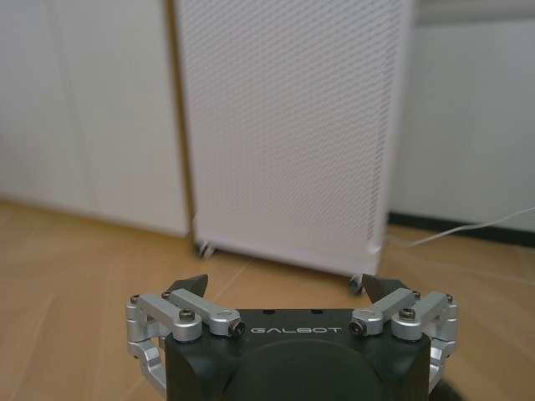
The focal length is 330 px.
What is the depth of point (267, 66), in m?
0.705
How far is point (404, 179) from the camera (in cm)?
110.8
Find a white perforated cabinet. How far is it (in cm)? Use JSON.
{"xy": [288, 125], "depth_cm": 74.1}
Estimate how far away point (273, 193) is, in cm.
81.4
